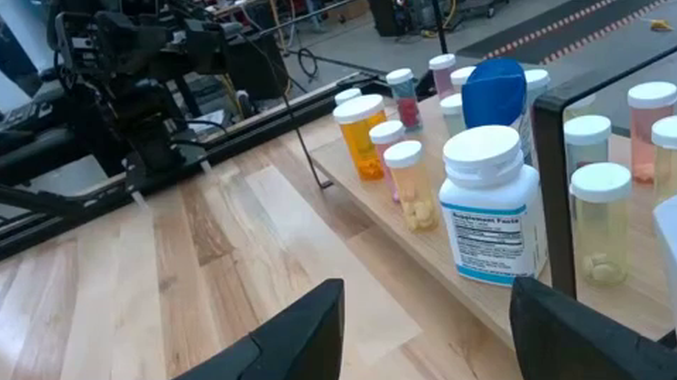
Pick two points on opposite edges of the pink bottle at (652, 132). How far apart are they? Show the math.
True size ≈ 6.4 cm
Endpoints: (652, 82), (652, 182)
Size in pixels = 182 − 82 = 100 px
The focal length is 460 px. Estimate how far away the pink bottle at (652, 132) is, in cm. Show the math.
Distance = focal length × true size ÷ size in pixels = 460 × 6.4 ÷ 100 = 29.4 cm
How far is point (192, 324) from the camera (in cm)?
39.2
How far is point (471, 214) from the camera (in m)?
0.240
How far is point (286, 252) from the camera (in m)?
0.449
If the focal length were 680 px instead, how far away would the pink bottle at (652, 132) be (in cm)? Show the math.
Distance = focal length × true size ÷ size in pixels = 680 × 6.4 ÷ 100 = 43.5 cm
